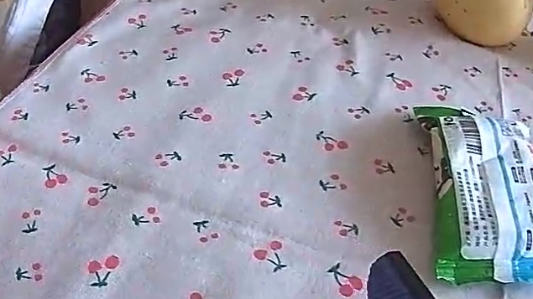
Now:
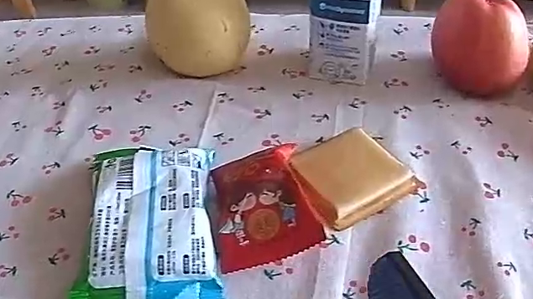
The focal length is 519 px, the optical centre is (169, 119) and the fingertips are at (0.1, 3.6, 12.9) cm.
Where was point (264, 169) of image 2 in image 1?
out of view
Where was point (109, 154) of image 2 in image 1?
[430, 110]
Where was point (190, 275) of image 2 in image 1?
out of view
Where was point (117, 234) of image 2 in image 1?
[481, 201]
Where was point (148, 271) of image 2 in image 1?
[518, 245]
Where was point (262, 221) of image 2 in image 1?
out of view
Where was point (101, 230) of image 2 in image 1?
[465, 195]
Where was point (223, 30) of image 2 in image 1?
[522, 5]
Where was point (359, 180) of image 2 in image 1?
out of view
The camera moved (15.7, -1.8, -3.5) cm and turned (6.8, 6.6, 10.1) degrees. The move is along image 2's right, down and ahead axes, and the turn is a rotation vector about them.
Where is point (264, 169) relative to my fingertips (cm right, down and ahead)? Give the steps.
Match in image 1: out of view, so can't triangulate
Estimated depth ≈ 26.6 cm
Right of the camera = (x - centre x) * depth / focal length = (264 - 169) * 26.6 / 519 = 4.9 cm
Down from the camera = (y - centre y) * depth / focal length = (169 - 119) * 26.6 / 519 = 2.6 cm
Offset = (right, down, depth) - fingertips = (4.9, 2.6, 26.6) - (0.1, 3.6, 12.9) = (4.8, -1.0, 13.7) cm
Is that point where the fingertips would close? no
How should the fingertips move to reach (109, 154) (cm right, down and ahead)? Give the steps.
Match in image 1: (430, 110)
Lens distortion: too large to triangulate
Estimated depth ≈ 32.3 cm
Right of the camera = (x - centre x) * depth / focal length = (109 - 169) * 32.3 / 519 = -3.7 cm
Down from the camera = (y - centre y) * depth / focal length = (154 - 119) * 32.3 / 519 = 2.2 cm
Offset = (right, down, depth) - fingertips = (-3.7, 2.2, 32.3) - (0.1, 3.6, 12.9) = (-3.8, -1.4, 19.4) cm
Is that point where the fingertips would close? no
